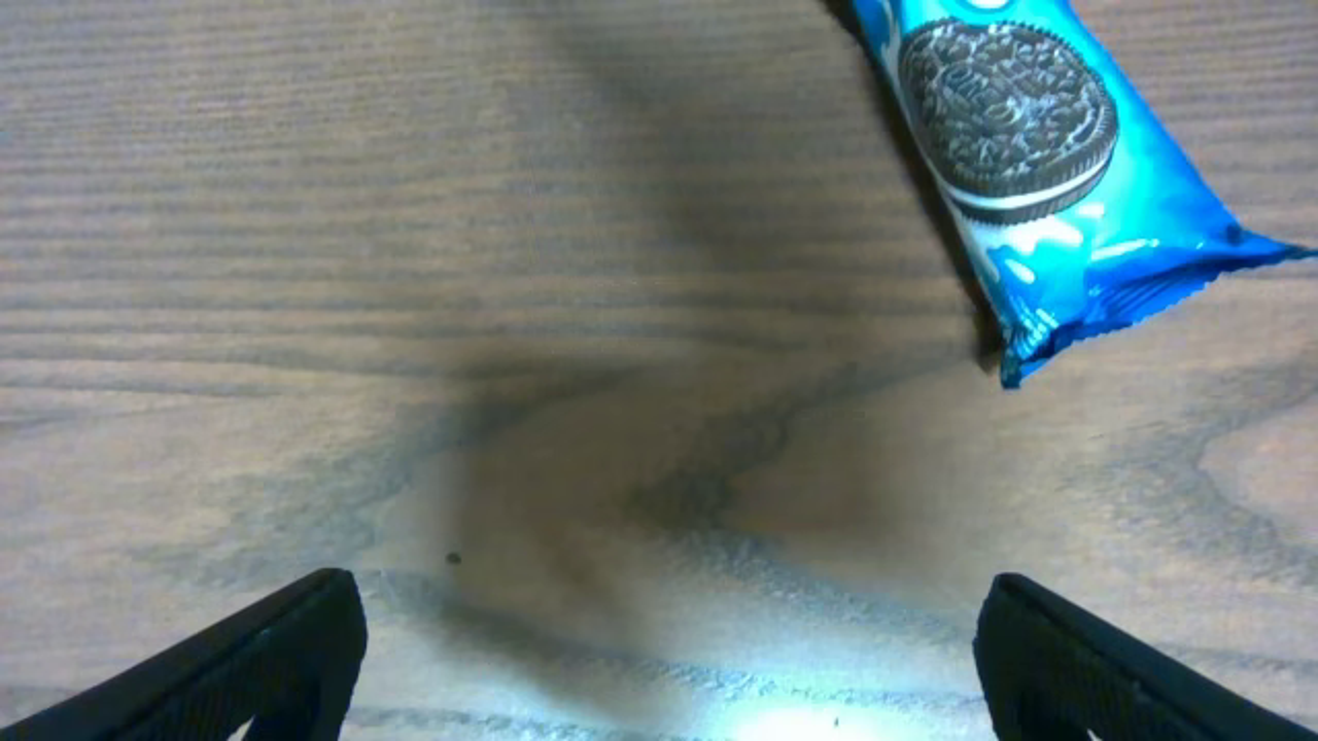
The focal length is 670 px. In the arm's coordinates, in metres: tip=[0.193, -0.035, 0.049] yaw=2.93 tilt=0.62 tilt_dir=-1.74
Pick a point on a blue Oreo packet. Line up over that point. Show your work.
Blue Oreo packet: pixel (1030, 153)
Going straight down, the gripper lands at: (670, 558)
Gap right in the picture ≈ 0.069 m
Gap up in the picture ≈ 0.079 m
Picture right, in the arm's axes = (cos(yaw), sin(yaw)) = (cos(2.93), sin(2.93)) = (-0.978, 0.210)
Picture up, in the arm's axes = (-sin(yaw), cos(yaw)) = (-0.210, -0.978)
Move = gap right * picture right + gap up * picture up = 0.069 * (-0.978, 0.210) + 0.079 * (-0.210, -0.978) = (-0.084, -0.063) m
Goal = tip + move = (0.193, -0.035) + (-0.084, -0.063) = (0.109, -0.098) m
Length of the move = sqrt((-0.084)^2 + (-0.063)^2) = 0.105 m
Lined up before moving (within 0.02 m)? 0.105 >= 0.02, so no
